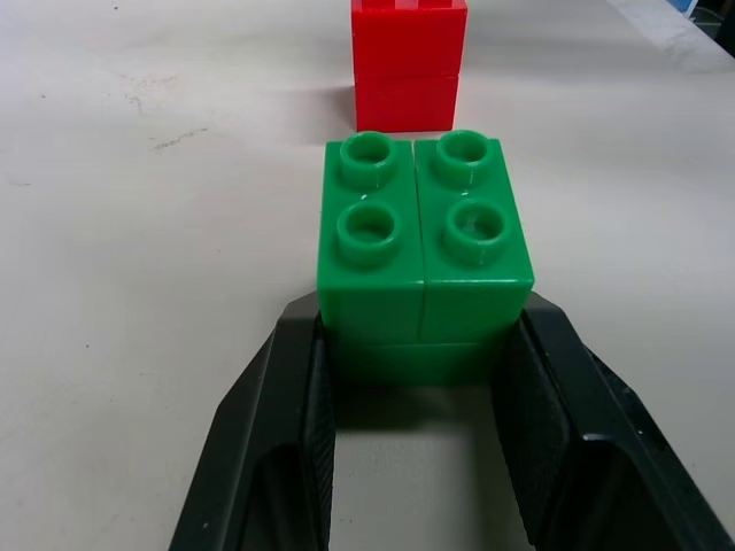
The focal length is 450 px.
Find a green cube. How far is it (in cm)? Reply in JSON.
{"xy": [478, 274], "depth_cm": 6.9}
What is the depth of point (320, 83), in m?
0.161
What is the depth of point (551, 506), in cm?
6.9
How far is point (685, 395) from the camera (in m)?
0.082
